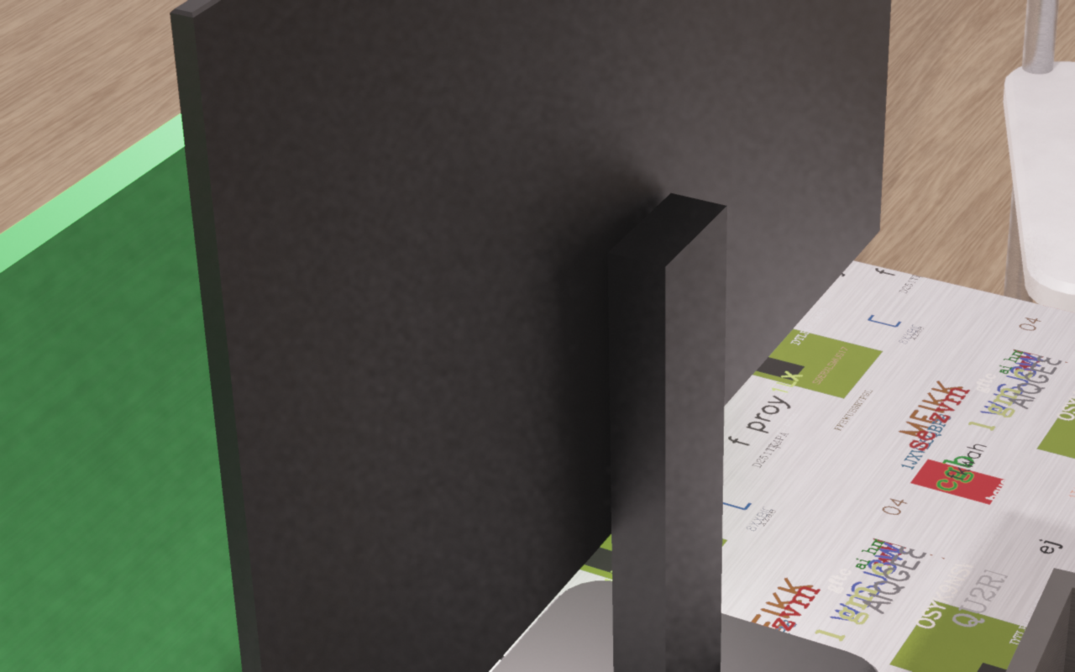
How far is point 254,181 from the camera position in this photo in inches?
29.15

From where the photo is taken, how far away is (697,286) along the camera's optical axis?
3.257ft

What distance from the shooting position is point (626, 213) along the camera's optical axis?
0.981 meters

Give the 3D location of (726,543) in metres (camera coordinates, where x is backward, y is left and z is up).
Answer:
(-1.281, -0.096, -0.106)

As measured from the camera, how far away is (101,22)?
11.664 feet

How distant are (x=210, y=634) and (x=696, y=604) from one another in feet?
0.785

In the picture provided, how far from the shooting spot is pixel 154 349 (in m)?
1.072

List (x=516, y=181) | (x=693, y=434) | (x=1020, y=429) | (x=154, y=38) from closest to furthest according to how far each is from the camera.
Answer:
(x=516, y=181) < (x=693, y=434) < (x=1020, y=429) < (x=154, y=38)

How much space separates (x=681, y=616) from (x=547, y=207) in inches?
8.93

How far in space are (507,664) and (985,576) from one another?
0.815ft

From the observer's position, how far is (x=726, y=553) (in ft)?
4.181

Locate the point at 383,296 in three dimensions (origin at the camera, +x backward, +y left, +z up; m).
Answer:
(-0.825, 0.051, 0.013)

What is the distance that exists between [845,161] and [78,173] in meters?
2.096

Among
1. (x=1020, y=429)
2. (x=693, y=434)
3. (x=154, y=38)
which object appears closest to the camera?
(x=693, y=434)

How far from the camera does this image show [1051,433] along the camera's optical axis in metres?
1.360

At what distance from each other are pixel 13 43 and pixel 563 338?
2680 mm

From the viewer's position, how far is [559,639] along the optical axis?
1.201m

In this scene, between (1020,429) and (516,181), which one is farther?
(1020,429)

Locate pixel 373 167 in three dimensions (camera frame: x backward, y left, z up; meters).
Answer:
(-0.800, 0.052, 0.054)

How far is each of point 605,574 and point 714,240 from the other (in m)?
0.309

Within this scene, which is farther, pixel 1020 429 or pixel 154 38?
pixel 154 38

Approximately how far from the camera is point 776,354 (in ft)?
4.718

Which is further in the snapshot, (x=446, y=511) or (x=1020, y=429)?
(x=1020, y=429)
